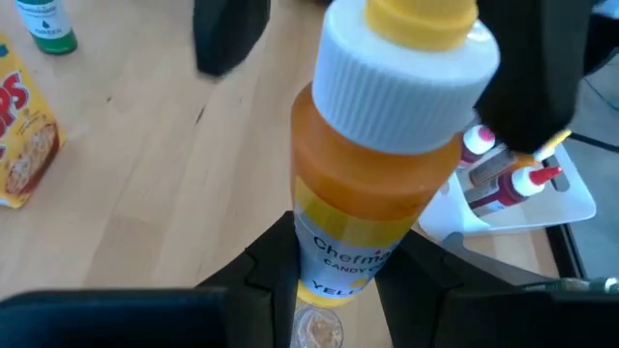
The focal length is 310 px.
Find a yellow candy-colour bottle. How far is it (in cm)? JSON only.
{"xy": [407, 64], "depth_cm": 4.3}
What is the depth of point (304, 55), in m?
0.43
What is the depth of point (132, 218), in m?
0.27
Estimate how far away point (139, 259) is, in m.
0.26
